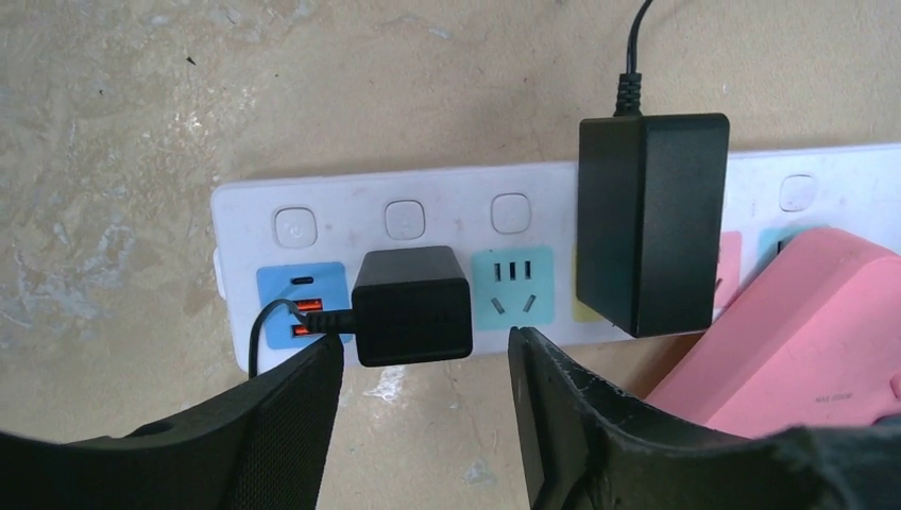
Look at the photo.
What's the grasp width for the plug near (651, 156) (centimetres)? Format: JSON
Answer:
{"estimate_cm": 5.1}
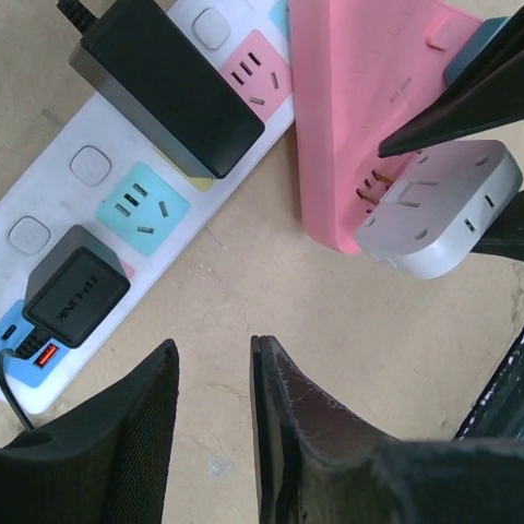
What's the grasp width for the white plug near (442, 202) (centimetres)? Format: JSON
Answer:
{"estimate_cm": 6.6}
